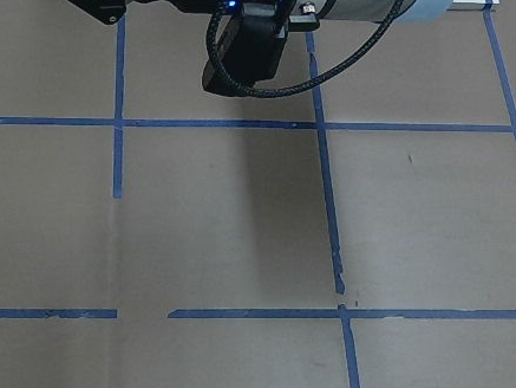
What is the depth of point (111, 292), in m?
0.861
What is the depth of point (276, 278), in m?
0.880
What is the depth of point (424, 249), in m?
0.904
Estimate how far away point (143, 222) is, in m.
0.903
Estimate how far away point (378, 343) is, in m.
0.849
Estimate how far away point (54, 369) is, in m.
0.819
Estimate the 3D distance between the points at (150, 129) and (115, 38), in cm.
14.3
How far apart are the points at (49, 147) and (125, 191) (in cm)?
10.7
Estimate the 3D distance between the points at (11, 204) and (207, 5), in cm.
42.3
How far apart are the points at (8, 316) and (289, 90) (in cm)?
43.6
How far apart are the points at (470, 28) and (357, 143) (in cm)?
24.5
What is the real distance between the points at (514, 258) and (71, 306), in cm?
48.4
